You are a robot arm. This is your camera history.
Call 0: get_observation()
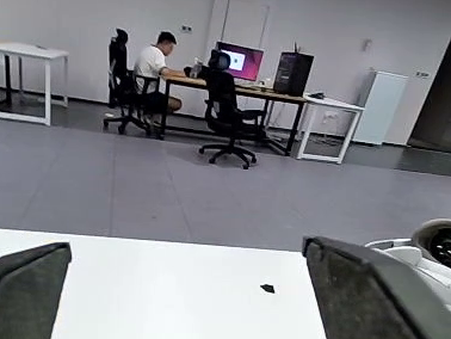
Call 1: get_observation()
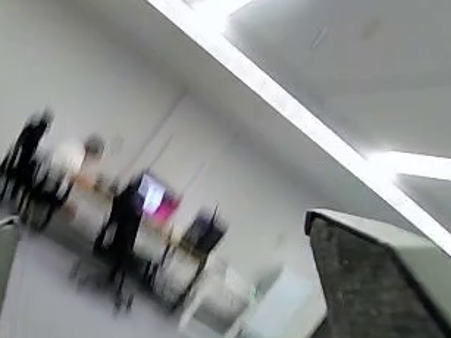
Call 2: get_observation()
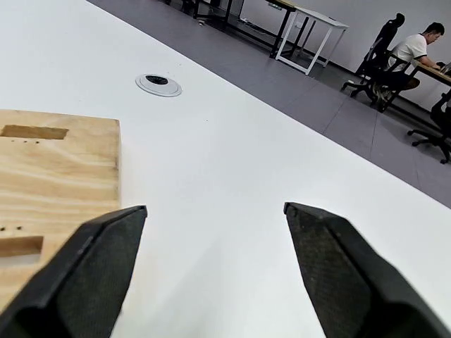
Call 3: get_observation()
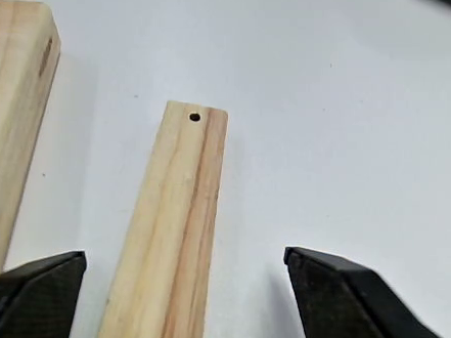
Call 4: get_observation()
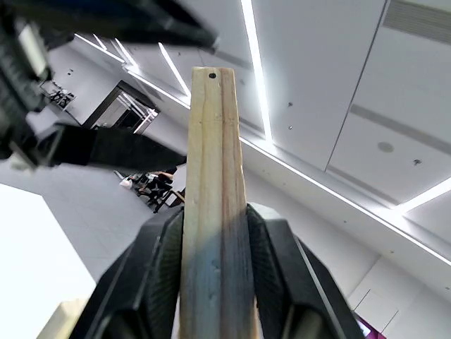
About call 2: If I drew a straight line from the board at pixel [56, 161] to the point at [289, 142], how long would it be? 26.6 centimetres
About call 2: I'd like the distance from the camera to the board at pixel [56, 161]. 14.7 centimetres
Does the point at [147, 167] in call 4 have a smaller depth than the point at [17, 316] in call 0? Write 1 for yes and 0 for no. 0
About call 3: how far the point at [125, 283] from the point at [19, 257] 4.7 centimetres
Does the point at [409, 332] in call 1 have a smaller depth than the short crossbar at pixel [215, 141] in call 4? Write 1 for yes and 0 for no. 1
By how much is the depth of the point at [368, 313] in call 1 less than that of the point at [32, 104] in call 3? 5.1 centimetres
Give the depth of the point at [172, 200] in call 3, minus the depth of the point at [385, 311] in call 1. 3.2 centimetres
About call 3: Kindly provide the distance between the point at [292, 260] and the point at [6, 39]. 13.9 centimetres
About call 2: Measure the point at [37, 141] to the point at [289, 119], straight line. 32.1 centimetres
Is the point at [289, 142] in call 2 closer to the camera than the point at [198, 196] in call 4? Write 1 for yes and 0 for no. 0
